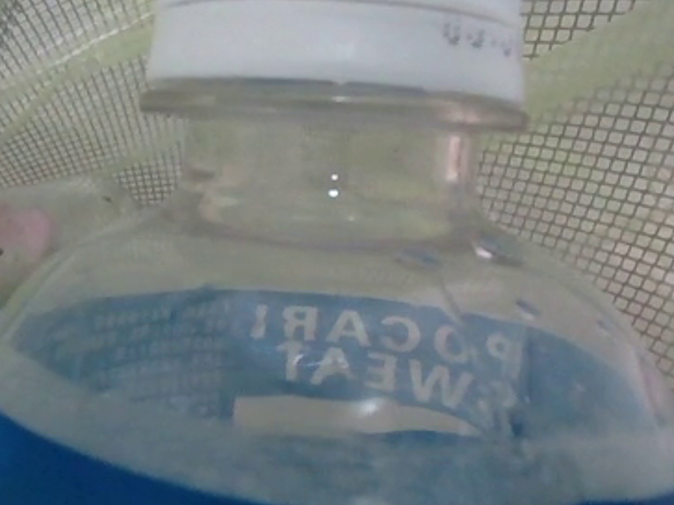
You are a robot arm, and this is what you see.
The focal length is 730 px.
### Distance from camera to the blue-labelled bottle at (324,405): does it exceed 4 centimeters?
Yep

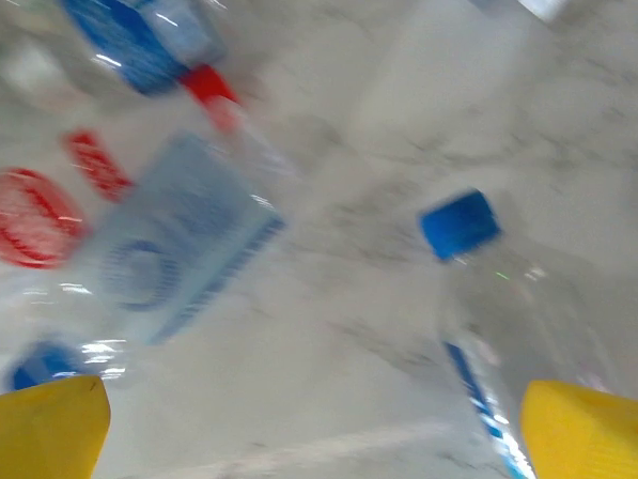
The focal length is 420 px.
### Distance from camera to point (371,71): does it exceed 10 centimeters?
Yep

